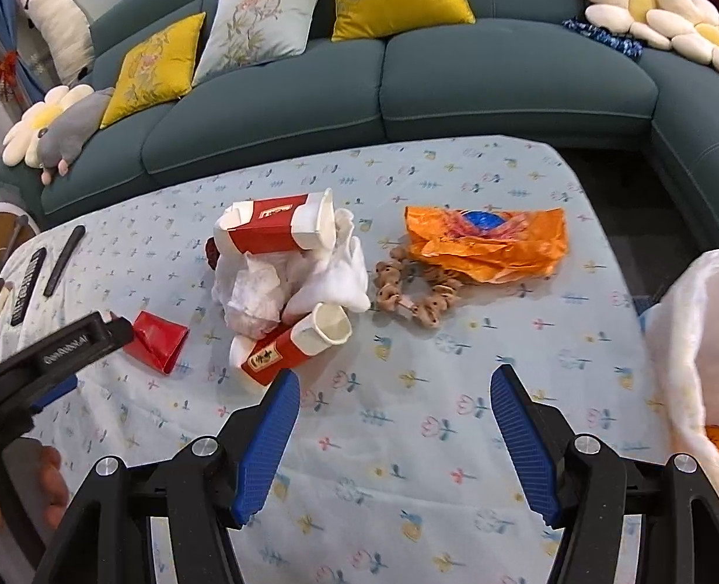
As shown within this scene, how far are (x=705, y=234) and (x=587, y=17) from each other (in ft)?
2.792

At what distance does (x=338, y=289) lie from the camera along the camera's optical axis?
0.823ft

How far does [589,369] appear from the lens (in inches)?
9.04

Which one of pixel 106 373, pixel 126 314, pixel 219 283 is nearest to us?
pixel 219 283

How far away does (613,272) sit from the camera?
268 mm

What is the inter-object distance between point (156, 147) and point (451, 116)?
2.621ft

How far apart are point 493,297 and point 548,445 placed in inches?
8.83

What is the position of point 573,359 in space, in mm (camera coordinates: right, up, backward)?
(161, -53, -238)

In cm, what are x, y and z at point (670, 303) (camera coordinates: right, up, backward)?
(24.7, -1.1, -21.0)

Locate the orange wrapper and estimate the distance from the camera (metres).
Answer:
[486, 242], 0.291 metres

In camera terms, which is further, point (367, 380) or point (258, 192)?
point (258, 192)

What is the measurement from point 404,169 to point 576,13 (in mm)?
1102

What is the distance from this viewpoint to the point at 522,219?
0.311 m

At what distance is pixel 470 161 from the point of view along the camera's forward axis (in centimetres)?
39.2

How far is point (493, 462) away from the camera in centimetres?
21.4

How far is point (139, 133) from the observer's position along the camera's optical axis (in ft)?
2.968

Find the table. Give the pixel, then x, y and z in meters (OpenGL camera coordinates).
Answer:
[509, 160], at (0.174, 0.155, -0.379)

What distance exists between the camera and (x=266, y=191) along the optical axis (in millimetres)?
441

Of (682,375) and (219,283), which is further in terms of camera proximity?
(219,283)
